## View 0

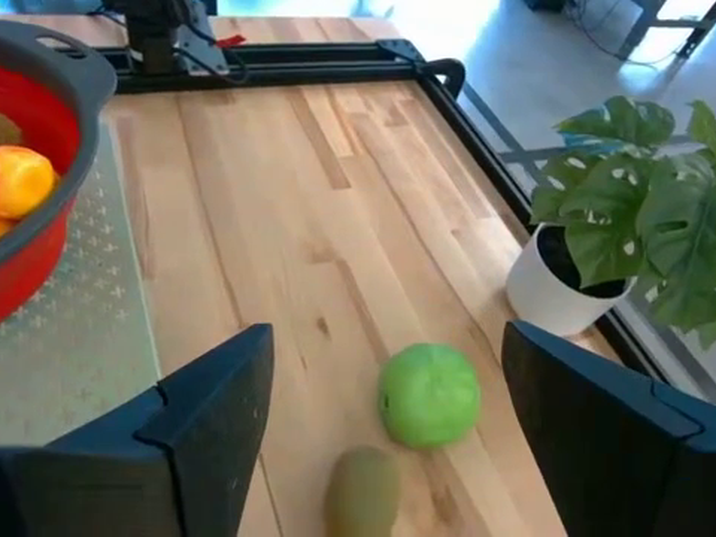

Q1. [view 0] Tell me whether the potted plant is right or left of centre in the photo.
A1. right

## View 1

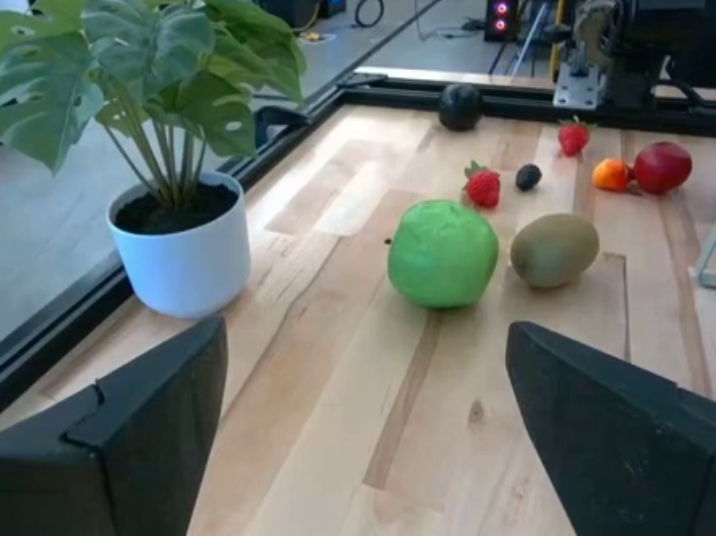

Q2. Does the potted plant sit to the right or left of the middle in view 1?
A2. left

